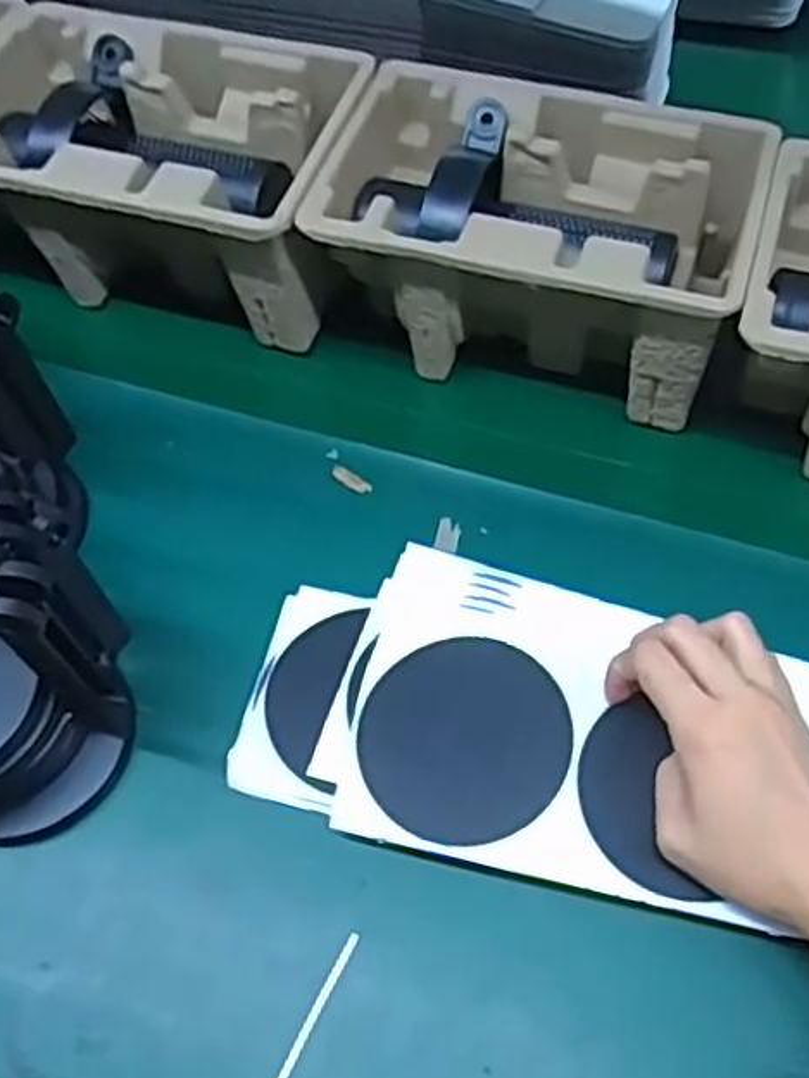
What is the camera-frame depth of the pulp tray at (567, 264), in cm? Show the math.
Edges: (301, 203), (745, 298)
Real size parallel to the image plane ≈ 25.2 cm
Size in pixels = √((745 − 301)² + (298 − 203)²) = 454 px
Focal length ≈ 1010 px
Depth = focal length × real size ÷ size in pixels = 1010 × 25.2 ÷ 454 = 56.1 cm
